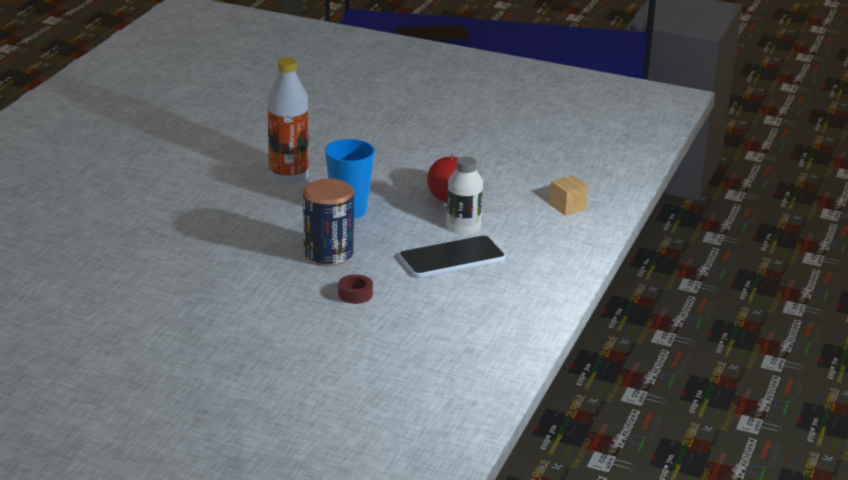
The depth of the can at pixel (x=328, y=222) is 7.9ft.
From the lens, the surface at (x=304, y=71) is about 10.0ft away.
The block at pixel (x=568, y=195) appears at a camera distance of 8.4ft.
The estimated distance from the can at pixel (x=328, y=222) to the phone at pixel (x=451, y=256) is 0.6ft.
Of the two, the cup at pixel (x=352, y=168) and the surface at (x=428, y=78), the one nearest the camera is the cup at pixel (x=352, y=168).
Of the surface at (x=440, y=174) and the surface at (x=753, y=230), the one in front from the camera's view is the surface at (x=440, y=174).
The camera depth at the phone at pixel (x=451, y=256) is 8.1ft.
